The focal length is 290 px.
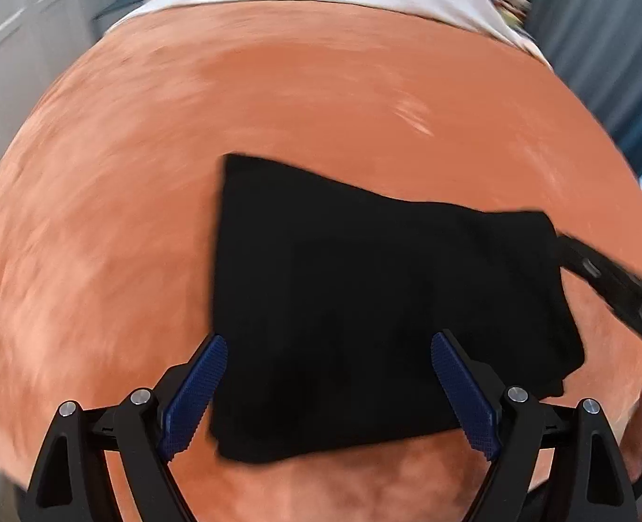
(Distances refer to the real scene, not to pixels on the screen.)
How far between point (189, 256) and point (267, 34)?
50.6 cm

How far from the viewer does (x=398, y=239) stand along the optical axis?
9.16 inches

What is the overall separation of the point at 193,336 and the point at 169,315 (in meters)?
0.028

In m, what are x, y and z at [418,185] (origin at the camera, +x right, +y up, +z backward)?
(0.103, 0.080, -0.291)

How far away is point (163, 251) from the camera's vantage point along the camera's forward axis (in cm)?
23.0

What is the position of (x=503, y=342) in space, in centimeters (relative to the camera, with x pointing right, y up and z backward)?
(15.3, -6.9, -20.6)

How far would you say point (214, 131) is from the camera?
303 mm

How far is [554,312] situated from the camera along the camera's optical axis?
0.218m

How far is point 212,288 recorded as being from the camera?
212mm

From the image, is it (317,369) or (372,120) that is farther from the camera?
(372,120)

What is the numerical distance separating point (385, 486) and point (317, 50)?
0.603m

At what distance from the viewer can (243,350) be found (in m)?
0.189

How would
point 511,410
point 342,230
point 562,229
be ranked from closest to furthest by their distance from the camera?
point 511,410
point 342,230
point 562,229

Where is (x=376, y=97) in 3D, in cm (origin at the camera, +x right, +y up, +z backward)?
(7.7, 23.0, -36.3)

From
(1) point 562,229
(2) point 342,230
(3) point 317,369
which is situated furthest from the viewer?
(1) point 562,229

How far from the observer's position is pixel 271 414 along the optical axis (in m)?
0.173

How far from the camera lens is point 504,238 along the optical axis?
0.245 metres

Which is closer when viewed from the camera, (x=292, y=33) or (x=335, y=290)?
(x=335, y=290)

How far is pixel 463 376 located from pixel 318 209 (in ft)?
0.597

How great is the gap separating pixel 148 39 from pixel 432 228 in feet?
2.459

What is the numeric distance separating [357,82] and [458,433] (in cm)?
45.1

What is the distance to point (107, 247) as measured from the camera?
0.737 feet

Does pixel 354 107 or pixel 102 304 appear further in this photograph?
pixel 354 107
